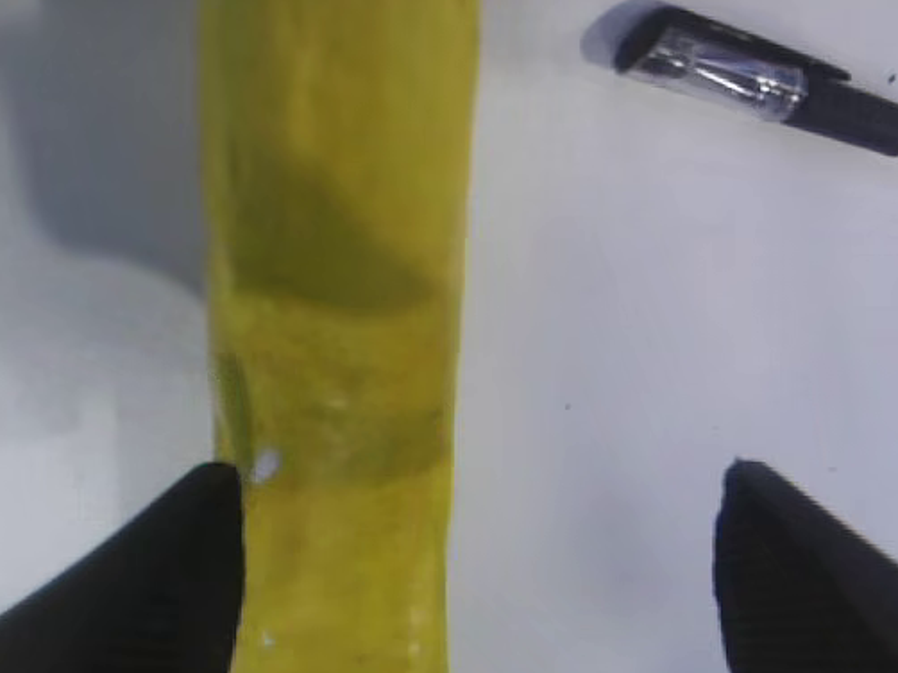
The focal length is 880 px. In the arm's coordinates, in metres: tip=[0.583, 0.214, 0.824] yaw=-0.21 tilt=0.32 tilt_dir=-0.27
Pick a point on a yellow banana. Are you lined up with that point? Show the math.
Yellow banana: at (340, 51)
Spot straight below the gripper: (445, 458)
Gap right in the image: about -0.015 m
Gap up in the image: about 0.062 m
Image right, in the arm's axes = (cos(yaw), sin(yaw)) = (cos(-0.21), sin(-0.21)) = (0.978, -0.208)
Image up, in the arm's axes = (-sin(yaw), cos(yaw)) = (0.208, 0.978)
Move = gap right * image right + gap up * image up = -0.015 * (0.978, -0.208) + 0.062 * (0.208, 0.978) = (-0.002, 0.064) m
Goal = tip + move = (0.583, 0.214) + (-0.002, 0.064) = (0.581, 0.278) m
Distance to move = sqrt((-0.002)^2 + 0.064^2) = 0.064 m
Lined up (within 0.02 m)? 0.064 >= 0.02, so no
